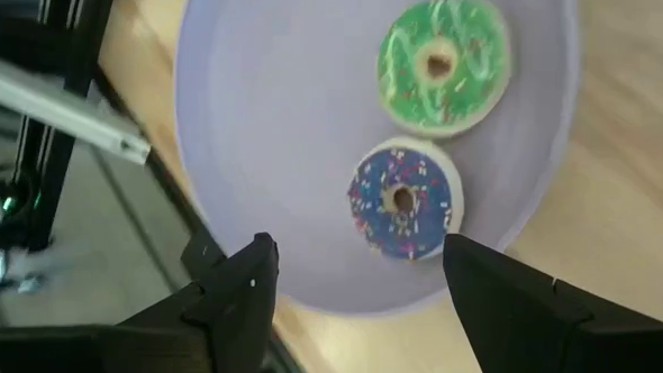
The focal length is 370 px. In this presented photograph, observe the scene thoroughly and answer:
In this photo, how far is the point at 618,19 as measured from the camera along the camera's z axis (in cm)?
11.3

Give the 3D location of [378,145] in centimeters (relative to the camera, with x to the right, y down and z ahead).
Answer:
(2.0, -1.8, 15.7)

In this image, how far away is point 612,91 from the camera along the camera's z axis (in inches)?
4.56

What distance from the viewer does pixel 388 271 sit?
155mm

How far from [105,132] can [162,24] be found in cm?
9.2

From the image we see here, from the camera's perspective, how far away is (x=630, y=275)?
11.9 centimetres

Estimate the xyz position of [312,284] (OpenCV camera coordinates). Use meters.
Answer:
(-0.009, 0.047, 0.175)

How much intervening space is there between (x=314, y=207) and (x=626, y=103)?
129 millimetres

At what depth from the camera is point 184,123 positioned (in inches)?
8.22

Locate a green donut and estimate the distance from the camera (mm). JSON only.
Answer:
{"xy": [444, 63], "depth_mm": 132}

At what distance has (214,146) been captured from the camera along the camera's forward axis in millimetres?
205

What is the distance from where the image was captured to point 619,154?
0.383 ft

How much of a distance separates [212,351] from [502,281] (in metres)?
0.058

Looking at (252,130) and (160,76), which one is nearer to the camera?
(252,130)

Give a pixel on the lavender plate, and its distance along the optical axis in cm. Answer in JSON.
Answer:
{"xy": [270, 173], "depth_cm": 19.6}

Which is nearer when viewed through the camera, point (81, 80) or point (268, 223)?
point (268, 223)

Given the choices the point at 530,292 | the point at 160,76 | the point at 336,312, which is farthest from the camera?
the point at 160,76

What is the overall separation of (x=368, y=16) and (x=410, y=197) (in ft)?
0.258

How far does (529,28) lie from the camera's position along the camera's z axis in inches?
4.49

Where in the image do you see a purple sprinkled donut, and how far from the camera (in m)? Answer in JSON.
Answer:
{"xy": [400, 201], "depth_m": 0.148}
